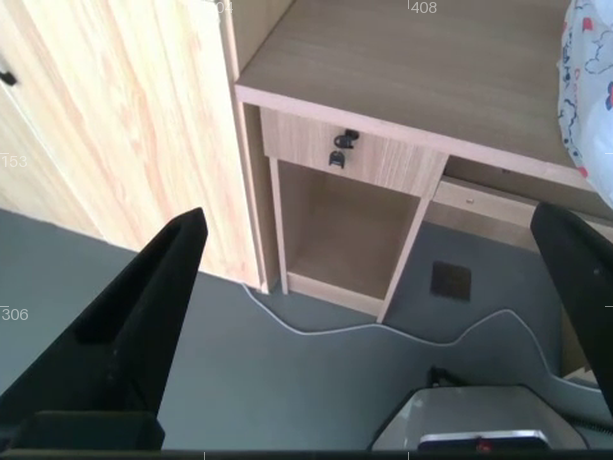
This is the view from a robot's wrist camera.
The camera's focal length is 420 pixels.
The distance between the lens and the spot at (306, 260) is 42.1 in.
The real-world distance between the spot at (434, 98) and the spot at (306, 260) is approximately 22.8 in.
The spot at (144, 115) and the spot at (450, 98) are 18.7 in apart.
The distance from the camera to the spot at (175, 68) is 23.5 in.
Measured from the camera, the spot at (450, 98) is 23.2 in away.
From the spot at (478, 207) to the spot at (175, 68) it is 19.3 in.
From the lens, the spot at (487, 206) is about 24.9 in away.
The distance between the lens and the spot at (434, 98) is 23.1 in.
